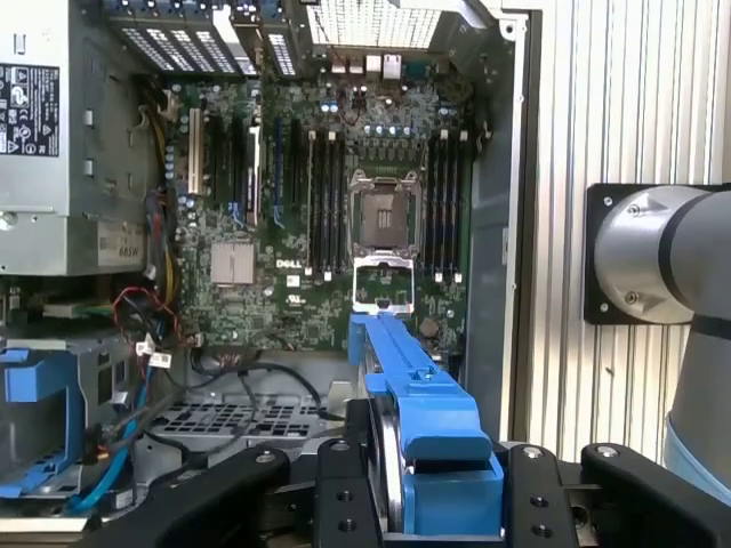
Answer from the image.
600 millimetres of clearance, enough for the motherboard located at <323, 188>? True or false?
true
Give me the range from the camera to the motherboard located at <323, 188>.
roughly 48.2 centimetres
